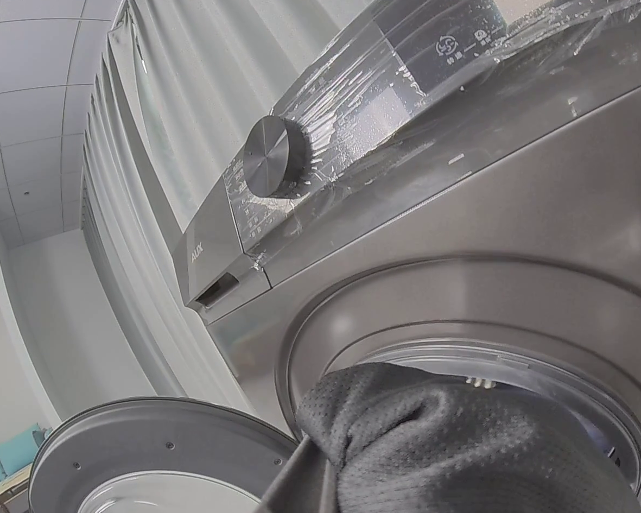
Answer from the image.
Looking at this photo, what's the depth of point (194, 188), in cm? 126.4 cm
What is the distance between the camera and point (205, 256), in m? 0.312 m
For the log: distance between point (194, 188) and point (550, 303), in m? 1.393 m
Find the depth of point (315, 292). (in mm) 225 mm
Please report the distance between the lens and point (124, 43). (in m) 1.360 m
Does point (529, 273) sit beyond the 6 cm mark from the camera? yes
